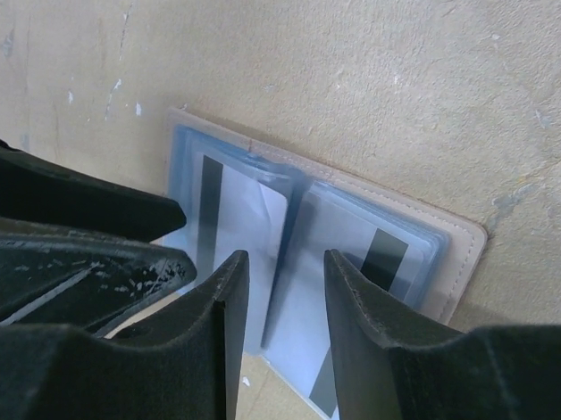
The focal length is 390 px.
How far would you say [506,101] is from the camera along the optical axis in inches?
4.57

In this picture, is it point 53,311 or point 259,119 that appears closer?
point 53,311

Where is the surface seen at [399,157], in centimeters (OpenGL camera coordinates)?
(4.3, 1.9, -13.9)

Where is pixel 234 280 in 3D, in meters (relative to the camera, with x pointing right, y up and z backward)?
(-0.013, -0.020, -0.110)

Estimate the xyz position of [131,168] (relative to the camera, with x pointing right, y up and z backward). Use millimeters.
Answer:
(-89, 25, -234)

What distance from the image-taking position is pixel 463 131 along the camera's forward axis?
125mm

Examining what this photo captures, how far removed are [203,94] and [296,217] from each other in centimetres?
7.6

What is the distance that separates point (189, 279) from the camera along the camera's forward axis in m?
0.150

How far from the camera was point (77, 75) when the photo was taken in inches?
9.69

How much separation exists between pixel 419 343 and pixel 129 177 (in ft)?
0.698

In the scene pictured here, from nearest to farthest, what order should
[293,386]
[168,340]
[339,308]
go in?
[168,340]
[339,308]
[293,386]

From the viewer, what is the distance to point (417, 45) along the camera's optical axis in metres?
0.128

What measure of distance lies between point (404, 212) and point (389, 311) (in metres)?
0.065

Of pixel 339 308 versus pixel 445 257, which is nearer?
pixel 339 308

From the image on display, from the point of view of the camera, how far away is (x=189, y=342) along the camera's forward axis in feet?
0.215

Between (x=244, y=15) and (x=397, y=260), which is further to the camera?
(x=244, y=15)

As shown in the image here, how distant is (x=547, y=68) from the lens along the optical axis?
4.28 inches

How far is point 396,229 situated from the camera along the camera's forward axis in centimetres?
14.2

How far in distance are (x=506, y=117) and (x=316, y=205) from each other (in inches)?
2.94

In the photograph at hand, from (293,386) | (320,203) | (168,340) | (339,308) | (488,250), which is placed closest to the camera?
(168,340)

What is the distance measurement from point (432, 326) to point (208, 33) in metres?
0.159

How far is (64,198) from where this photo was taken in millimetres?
170
